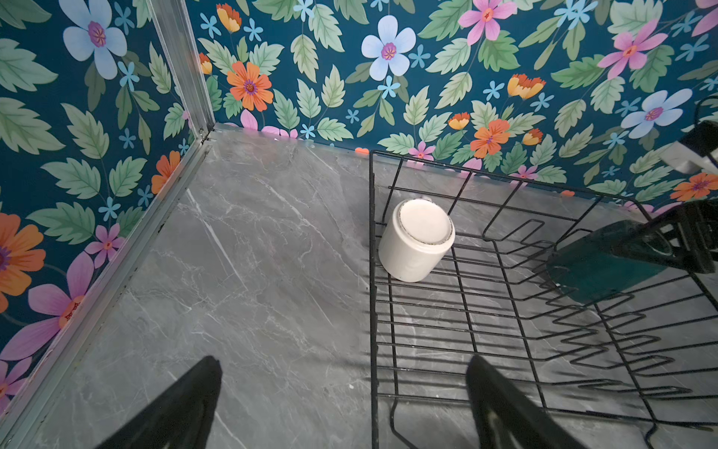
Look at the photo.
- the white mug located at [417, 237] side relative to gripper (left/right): Right
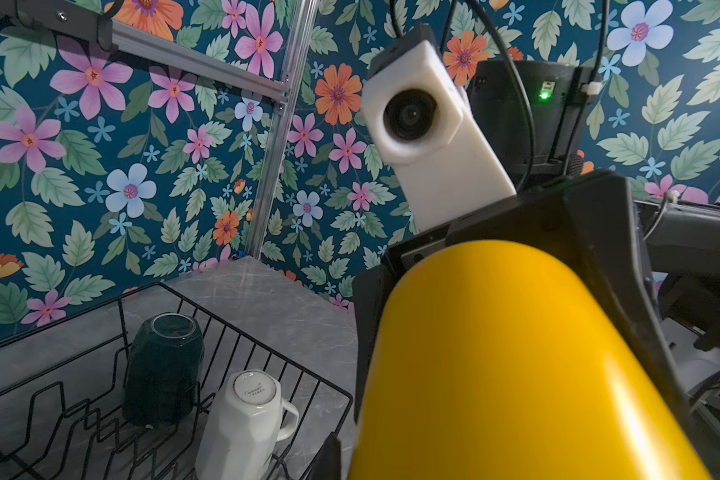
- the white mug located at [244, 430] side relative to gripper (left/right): Left
